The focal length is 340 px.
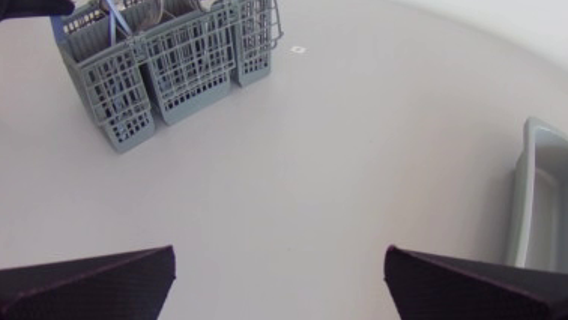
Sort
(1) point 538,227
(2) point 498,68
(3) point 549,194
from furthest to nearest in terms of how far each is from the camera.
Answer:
(2) point 498,68
(3) point 549,194
(1) point 538,227

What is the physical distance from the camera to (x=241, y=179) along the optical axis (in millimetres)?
313

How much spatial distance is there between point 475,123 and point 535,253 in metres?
0.177

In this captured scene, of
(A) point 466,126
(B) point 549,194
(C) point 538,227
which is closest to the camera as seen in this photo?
(C) point 538,227

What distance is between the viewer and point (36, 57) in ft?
1.572

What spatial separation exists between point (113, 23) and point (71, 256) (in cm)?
22.8

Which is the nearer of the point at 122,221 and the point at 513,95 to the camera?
the point at 122,221

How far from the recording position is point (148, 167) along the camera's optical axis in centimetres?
32.0

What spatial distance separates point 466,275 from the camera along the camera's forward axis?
0.061 metres

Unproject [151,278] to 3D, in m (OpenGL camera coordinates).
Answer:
(-0.036, -0.032, -0.083)

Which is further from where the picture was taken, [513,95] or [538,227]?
[513,95]

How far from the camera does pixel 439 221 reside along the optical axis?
0.933 ft

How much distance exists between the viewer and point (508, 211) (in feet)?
0.952

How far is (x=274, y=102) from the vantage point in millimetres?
383

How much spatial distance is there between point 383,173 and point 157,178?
8.59 inches

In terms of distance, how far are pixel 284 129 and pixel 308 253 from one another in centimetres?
13.9

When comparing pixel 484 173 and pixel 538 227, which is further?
pixel 484 173

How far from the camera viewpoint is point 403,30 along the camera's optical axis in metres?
0.513

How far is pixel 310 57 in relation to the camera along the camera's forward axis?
0.446 m

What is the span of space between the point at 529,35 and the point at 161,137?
665 mm

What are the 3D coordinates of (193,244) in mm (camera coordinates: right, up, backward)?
(-75, -69, -269)

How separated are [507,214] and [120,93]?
393 millimetres

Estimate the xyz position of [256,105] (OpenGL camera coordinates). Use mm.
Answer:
(-31, 61, -379)
